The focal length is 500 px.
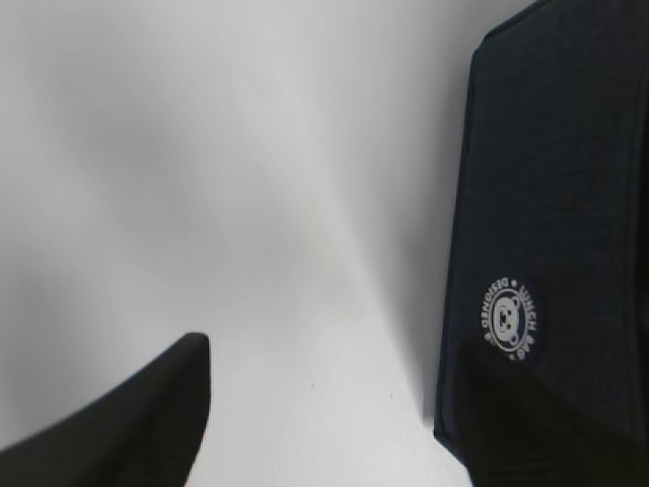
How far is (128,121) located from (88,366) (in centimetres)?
13.6

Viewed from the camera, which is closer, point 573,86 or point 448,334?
point 573,86

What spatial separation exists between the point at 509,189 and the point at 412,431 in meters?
0.142

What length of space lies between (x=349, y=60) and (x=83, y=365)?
0.228 metres

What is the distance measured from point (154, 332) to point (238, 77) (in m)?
0.153

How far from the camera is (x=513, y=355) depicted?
218 millimetres

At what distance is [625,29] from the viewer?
7.41 inches

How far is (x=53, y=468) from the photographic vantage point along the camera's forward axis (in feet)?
0.206

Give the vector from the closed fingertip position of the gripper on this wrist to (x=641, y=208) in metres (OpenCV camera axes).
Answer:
(0.104, -0.042, 0.050)

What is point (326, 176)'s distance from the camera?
0.292 m

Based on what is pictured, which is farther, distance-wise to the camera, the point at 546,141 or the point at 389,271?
the point at 389,271

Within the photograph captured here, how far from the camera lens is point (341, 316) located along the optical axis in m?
0.282

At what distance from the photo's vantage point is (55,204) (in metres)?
0.275

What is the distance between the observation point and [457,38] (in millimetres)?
313

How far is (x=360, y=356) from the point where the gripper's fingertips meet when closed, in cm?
16.6

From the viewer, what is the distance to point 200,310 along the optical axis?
0.275m

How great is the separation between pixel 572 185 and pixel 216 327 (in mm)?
189

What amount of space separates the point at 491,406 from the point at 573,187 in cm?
13.3

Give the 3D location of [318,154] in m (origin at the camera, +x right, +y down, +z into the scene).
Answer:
(-0.003, -0.043, 0.294)

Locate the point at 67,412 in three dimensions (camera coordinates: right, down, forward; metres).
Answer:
(-0.133, 0.096, 0.261)

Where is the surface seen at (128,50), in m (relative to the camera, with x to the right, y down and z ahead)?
(-0.113, -0.102, 0.291)

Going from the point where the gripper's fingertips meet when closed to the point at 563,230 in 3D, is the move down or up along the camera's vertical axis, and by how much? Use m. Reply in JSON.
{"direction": "up", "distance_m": 0.034}

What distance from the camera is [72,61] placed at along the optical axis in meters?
0.287

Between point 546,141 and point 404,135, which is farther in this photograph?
point 404,135

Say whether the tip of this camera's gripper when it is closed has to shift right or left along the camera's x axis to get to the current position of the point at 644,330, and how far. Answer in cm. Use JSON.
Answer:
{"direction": "right", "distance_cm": 9.9}
